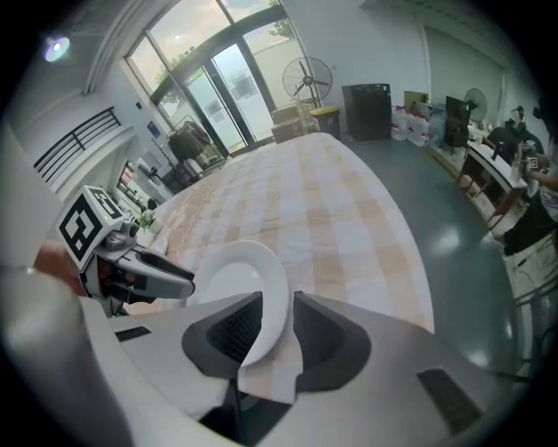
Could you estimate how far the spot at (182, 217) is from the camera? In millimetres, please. 365 mm
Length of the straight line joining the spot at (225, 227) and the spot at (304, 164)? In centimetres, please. 21.3 cm
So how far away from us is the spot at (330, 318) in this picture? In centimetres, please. 6.1 cm
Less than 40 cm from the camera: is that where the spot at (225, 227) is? Yes
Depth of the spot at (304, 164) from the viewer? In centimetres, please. 27.0 cm
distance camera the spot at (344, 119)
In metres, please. 1.643 m
